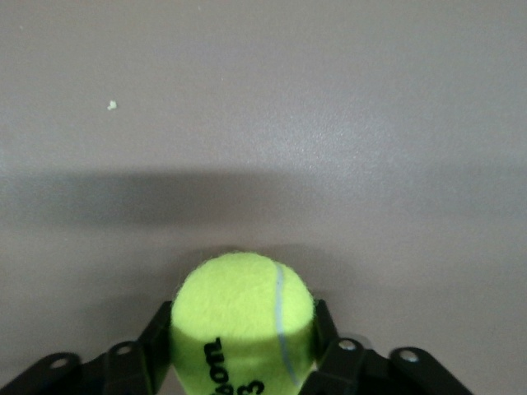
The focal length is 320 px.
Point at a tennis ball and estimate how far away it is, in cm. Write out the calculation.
Pixel: (244, 309)
Opposite edges: (170, 323), (312, 323)
Span in pixels = 312 − 170 = 142 px
Actual span ≈ 5.8 cm
Depth = focal length × actual span ÷ span in pixels = 320 × 5.8 ÷ 142 = 13.1 cm
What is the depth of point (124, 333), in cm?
17.2
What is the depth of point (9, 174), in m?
0.164
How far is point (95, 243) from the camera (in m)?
0.168
